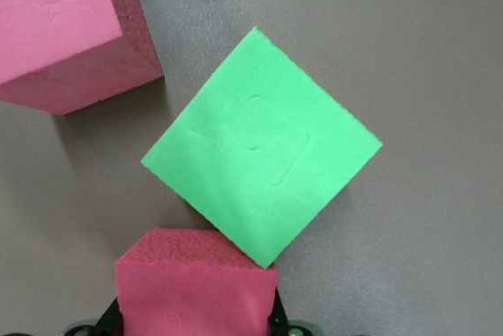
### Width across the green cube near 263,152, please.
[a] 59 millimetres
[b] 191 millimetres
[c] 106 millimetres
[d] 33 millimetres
a

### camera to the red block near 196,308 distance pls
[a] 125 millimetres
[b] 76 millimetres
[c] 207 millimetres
a

